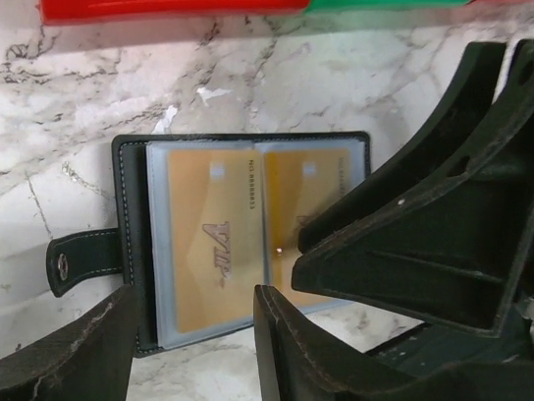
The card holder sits 19.5 centimetres from the camera.
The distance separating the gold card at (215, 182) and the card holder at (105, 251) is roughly 6.1 centimetres.
